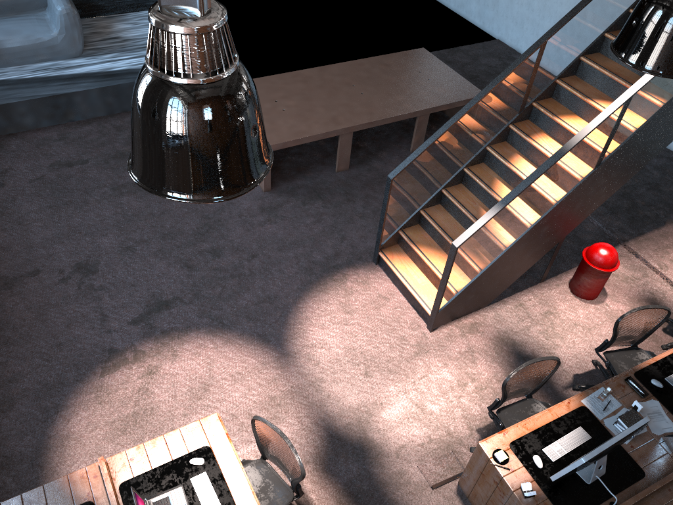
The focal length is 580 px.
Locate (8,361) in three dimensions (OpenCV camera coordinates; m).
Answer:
(-3.18, 1.06, 5.65)

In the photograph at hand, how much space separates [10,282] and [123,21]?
577cm

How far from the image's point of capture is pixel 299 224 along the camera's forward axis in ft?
24.3

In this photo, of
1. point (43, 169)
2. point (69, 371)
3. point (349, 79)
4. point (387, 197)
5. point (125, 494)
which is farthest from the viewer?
point (349, 79)

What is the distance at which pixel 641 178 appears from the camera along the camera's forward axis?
28.8 feet

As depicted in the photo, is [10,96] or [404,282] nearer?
[404,282]

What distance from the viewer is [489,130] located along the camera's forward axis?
6.46 metres

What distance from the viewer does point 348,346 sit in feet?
20.0

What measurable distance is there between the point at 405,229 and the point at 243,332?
7.32 ft

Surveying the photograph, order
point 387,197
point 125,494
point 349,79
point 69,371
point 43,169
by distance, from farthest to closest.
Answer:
1. point 349,79
2. point 43,169
3. point 387,197
4. point 69,371
5. point 125,494

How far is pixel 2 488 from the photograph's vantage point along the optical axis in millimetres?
4795

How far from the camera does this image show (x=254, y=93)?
5.55 feet

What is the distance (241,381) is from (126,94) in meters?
5.27

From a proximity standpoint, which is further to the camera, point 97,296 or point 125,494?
point 97,296

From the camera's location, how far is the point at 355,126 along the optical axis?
785 cm

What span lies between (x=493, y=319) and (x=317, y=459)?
2597 mm

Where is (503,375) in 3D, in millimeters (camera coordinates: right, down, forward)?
(1714, 1268, 5995)

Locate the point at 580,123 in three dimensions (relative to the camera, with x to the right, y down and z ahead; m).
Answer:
(2.61, -1.37, 6.23)

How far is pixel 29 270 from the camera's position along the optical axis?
6.50 meters

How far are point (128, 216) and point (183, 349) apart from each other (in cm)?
224

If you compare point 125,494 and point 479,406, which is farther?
point 479,406

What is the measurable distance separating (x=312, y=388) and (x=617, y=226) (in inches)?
193

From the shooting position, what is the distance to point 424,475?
5143 millimetres
